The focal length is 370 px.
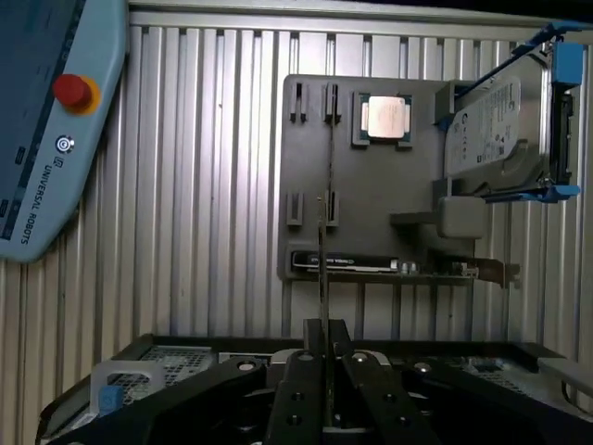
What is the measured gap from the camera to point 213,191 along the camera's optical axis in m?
0.390

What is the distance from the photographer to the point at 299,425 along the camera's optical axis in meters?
0.074

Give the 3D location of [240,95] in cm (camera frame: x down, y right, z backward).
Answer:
(-14.1, -5.9, -39.0)

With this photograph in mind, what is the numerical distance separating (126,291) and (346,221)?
243 mm

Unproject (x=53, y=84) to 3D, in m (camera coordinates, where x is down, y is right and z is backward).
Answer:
(-0.131, -0.223, -0.332)

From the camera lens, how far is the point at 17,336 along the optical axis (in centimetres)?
37.9

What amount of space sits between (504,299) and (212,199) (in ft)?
1.100

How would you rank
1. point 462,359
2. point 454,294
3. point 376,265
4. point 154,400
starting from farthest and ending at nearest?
1. point 454,294
2. point 462,359
3. point 376,265
4. point 154,400

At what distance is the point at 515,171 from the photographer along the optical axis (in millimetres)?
265

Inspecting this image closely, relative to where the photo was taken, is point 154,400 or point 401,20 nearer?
point 154,400

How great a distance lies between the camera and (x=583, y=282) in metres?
0.399

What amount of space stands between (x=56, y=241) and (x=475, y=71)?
488 millimetres

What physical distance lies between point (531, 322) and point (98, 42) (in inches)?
20.98

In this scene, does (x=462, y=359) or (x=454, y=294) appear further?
(x=454, y=294)

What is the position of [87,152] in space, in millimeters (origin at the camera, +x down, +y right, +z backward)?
(-72, -202, -351)

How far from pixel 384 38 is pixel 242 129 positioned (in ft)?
0.603

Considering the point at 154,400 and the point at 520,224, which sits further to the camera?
the point at 520,224

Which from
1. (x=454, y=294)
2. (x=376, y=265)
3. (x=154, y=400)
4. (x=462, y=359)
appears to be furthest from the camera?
(x=454, y=294)

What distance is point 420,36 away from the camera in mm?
395

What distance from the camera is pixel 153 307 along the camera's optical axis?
383mm

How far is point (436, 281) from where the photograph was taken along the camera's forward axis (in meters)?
0.383

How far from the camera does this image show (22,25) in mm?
349

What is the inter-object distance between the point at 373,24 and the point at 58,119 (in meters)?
0.339
